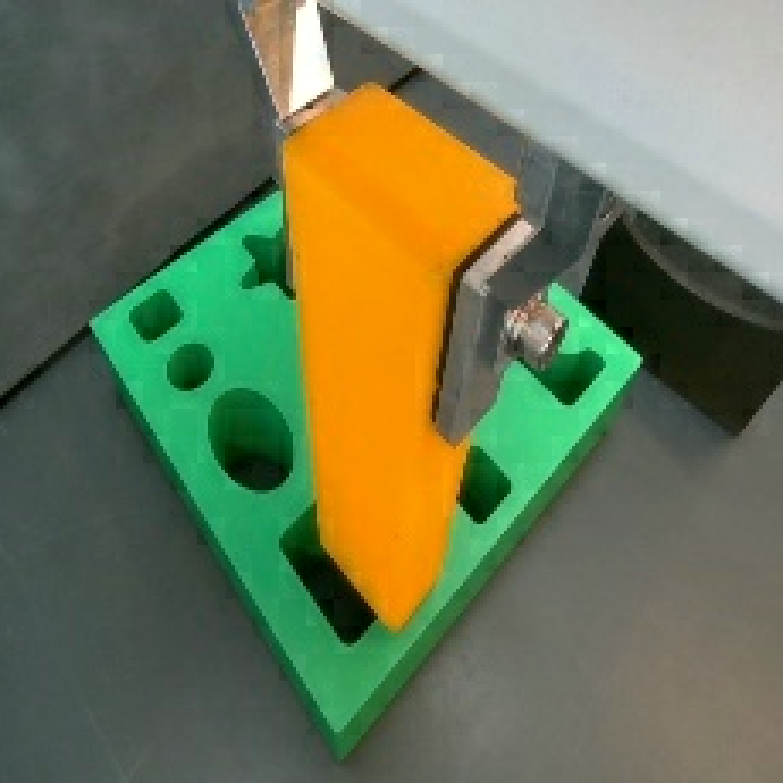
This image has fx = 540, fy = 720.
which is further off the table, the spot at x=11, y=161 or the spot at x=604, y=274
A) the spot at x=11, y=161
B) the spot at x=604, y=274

A

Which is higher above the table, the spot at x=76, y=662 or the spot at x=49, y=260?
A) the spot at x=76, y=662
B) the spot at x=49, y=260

B

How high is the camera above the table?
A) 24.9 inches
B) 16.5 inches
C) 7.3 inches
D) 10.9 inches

D

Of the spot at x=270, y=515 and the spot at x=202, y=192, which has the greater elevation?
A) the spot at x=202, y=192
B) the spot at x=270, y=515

B

